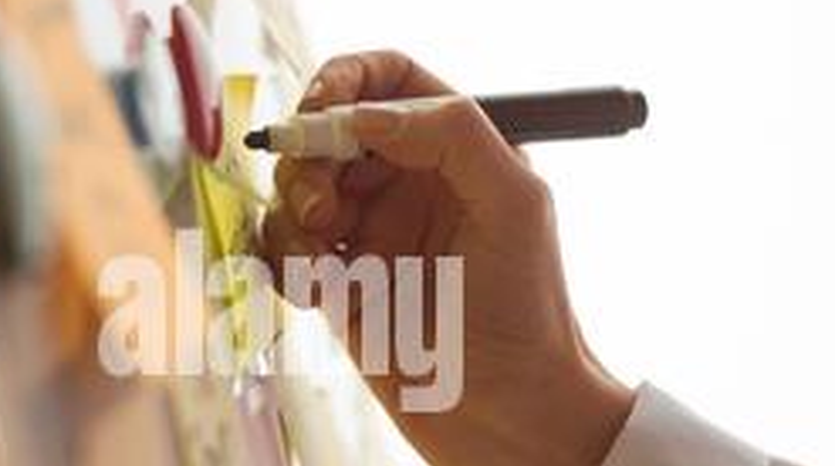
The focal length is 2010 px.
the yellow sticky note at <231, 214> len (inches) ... 3
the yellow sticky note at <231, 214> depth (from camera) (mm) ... 551
